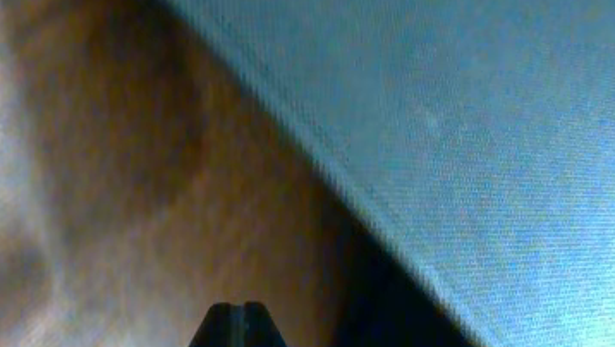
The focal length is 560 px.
Q1. Say the depth of the spot at [102, 241]. Answer in meters. Just the number.
A1. 0.104

Q2. Who is nearer to the camera, the spot at [177, 318] or the spot at [378, 212]?
A2. spot at [378, 212]

Q3. i need the depth for the spot at [504, 119]
Answer in meters. Just the number.
A3. 0.115

Q4. Give the depth of the spot at [440, 16] relative to the camera. Answer in meters. Just the number.
A4. 0.110

